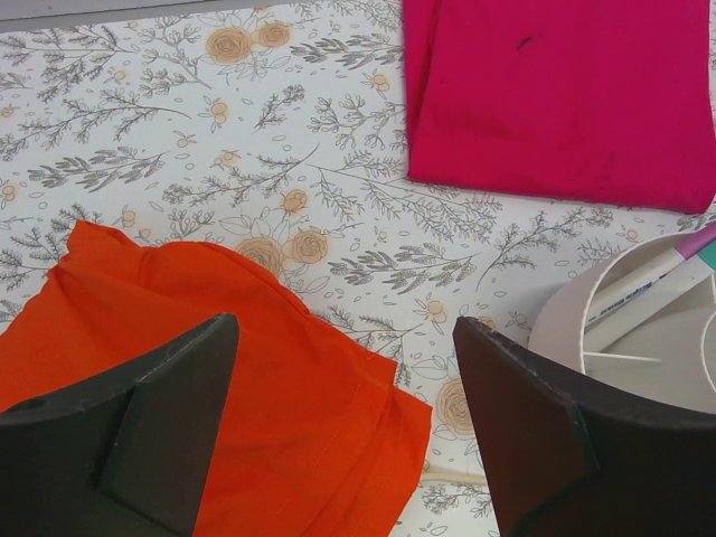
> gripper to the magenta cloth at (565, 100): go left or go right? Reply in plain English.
Right, no doubt.
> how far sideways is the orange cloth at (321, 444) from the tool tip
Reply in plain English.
Roughly 1.5cm to the left for the orange cloth at (321, 444).
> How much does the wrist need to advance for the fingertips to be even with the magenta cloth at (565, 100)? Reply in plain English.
Close to 25.0cm.
